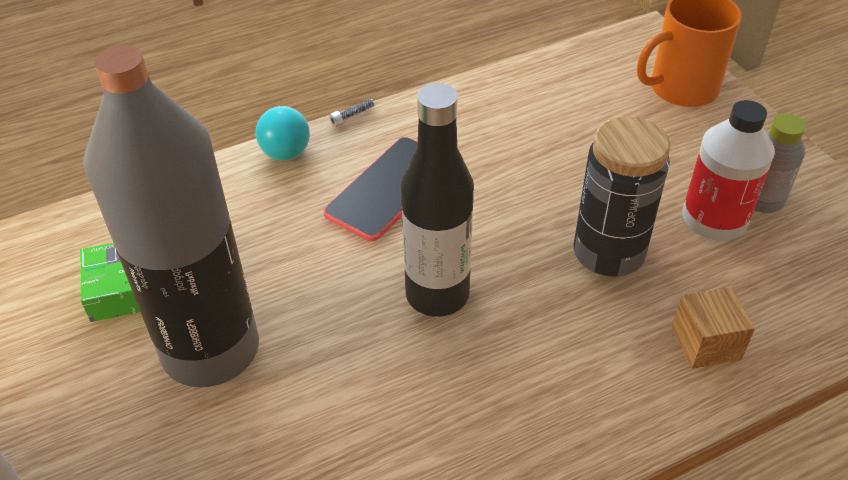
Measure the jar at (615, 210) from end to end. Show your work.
True size ≈ 15.2 cm
Edges: (600, 274), (639, 118)
Apparent size = √((639 - 600)² + (274 - 118)²) = 161 px
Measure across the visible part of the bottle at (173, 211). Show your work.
True size ≈ 8.4 cm
Edges: (111, 236), (223, 193)
Apparent size = √((223 - 111)² + (236 - 193)²) = 120 px
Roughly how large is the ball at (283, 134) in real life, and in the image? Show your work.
True size ≈ 5.6 cm
Edges: (283, 106), (283, 160)
Apparent size = 160 - 106 = 54 px
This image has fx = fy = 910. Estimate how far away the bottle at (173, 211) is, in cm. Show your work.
Depth = focal length × true size / apparent size = 910 × 8.4 / 120 = 63.7 cm
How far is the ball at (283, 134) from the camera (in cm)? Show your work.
Depth = focal length × true size / apparent size = 910 × 5.6 / 54 = 94.4 cm
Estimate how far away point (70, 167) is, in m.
2.229
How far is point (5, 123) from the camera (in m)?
2.344
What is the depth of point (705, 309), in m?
0.771
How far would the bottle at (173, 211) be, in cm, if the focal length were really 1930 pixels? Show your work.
Depth = focal length × true size / apparent size = 1930 × 8.4 / 120 = 135.1 cm
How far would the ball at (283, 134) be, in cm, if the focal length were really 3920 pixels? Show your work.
Depth = focal length × true size / apparent size = 3920 × 5.6 / 54 = 406.5 cm
